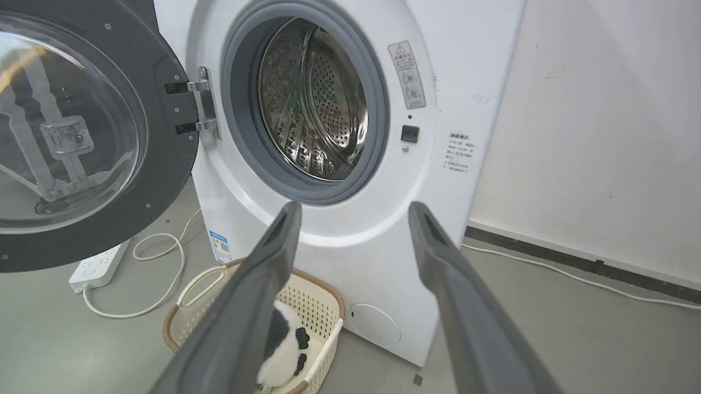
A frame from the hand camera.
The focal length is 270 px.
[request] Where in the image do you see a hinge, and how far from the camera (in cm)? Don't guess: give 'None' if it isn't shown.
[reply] (204, 104), 52.6 cm
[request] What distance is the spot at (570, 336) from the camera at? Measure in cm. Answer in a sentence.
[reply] The depth of the spot at (570, 336) is 61.5 cm.
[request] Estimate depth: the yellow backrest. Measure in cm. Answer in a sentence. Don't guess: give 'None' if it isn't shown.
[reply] None
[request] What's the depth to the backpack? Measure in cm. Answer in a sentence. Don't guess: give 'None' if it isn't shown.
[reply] None
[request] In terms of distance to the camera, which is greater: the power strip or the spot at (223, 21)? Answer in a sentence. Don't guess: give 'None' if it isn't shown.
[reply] Of the power strip and the spot at (223, 21), the one sitting further away is the power strip.
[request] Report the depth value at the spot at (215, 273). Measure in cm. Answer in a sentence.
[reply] The picture puts the spot at (215, 273) at a depth of 58.0 cm.
